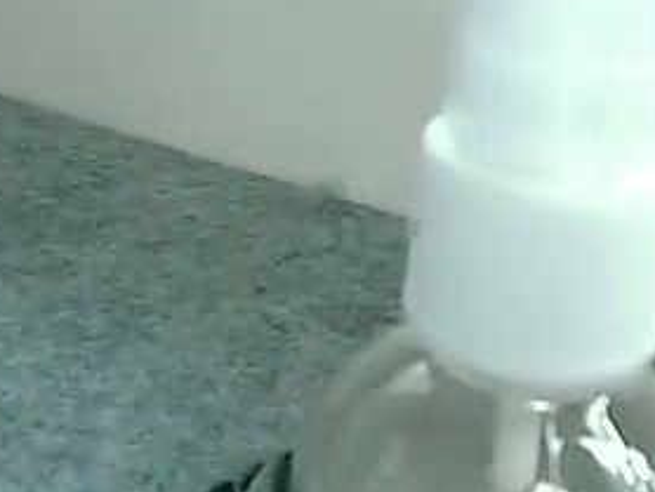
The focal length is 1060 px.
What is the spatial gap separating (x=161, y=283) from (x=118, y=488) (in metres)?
0.084

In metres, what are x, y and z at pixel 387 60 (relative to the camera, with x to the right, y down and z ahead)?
(0.019, -0.057, 0.328)

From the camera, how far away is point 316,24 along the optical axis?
336mm

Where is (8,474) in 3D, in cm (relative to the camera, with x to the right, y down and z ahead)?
(-6.6, 4.8, 22.5)

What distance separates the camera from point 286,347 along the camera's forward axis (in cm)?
27.1

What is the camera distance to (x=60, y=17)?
38.7 centimetres

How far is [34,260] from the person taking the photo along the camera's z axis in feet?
0.995

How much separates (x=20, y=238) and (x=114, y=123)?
9.1cm

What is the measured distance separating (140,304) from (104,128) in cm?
12.0

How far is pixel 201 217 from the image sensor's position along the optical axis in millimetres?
332

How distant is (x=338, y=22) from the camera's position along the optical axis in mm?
332

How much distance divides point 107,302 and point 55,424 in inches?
2.05

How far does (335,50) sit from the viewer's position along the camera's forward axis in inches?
13.23

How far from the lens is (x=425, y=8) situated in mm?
315

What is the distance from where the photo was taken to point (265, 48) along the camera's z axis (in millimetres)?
349

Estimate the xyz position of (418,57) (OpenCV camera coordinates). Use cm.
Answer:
(2.8, -5.7, 32.2)
